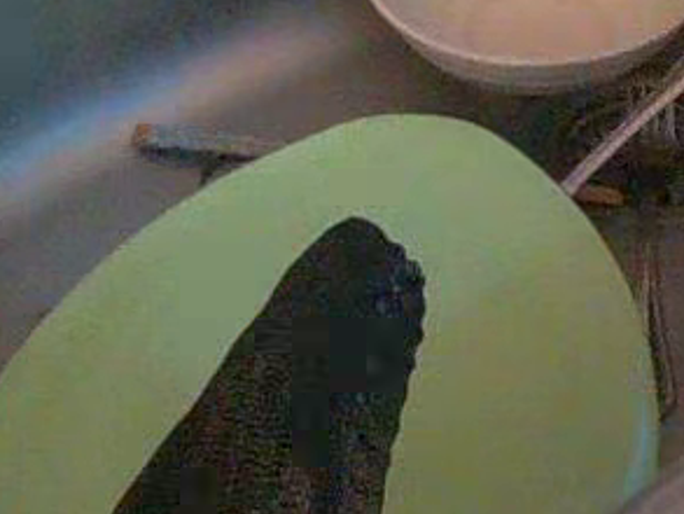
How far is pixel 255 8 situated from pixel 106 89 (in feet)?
0.26

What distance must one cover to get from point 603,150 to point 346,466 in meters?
0.32

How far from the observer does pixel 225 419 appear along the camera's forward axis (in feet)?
0.24

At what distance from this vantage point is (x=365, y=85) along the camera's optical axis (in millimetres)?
441

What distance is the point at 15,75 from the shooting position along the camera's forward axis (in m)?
0.42

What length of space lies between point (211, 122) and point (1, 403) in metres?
0.15

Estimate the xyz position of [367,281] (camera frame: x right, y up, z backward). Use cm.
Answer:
(0.3, -0.2, -9.3)

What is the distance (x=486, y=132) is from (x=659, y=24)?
0.09 m

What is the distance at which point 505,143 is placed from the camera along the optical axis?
1.290 ft

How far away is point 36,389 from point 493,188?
0.19 meters

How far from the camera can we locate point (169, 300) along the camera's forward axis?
1.250 feet

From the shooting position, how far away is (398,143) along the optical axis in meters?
0.41

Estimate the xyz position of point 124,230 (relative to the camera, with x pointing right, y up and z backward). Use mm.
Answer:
(-90, 12, -418)

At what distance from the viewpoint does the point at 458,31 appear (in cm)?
40.7

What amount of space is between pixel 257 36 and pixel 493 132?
128 millimetres

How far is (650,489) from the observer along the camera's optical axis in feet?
0.41

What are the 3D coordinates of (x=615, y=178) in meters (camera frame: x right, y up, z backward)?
(0.118, 0.033, -0.396)

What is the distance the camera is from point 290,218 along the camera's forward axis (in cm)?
39.4
